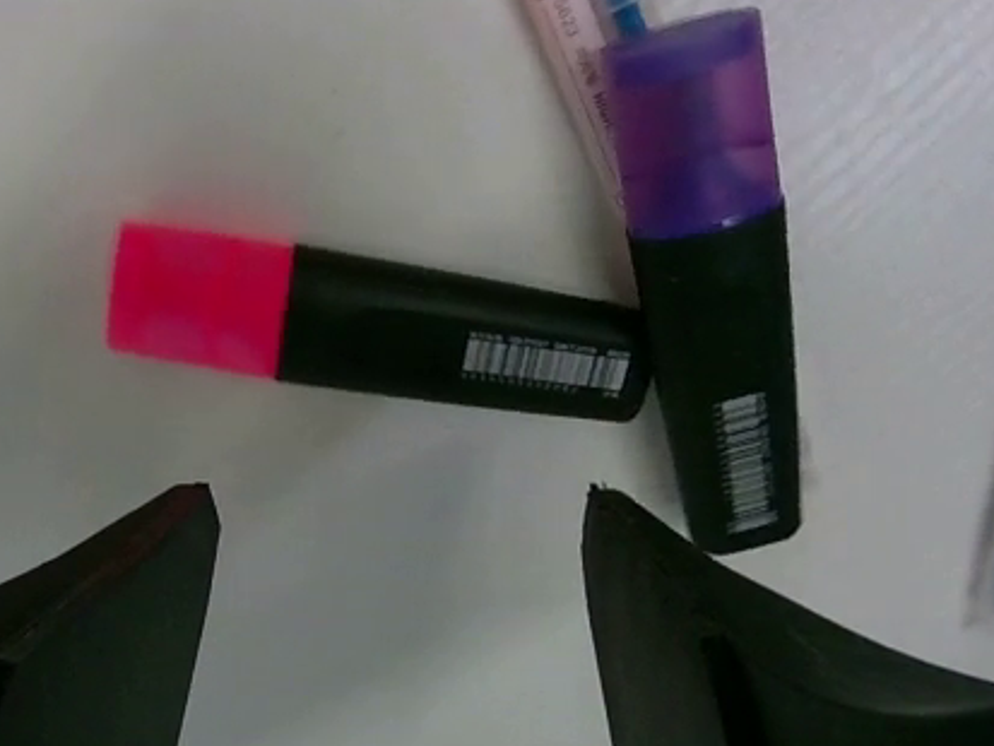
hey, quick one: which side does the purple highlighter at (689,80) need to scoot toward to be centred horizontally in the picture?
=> Left
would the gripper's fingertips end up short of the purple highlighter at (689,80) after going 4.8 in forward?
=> No
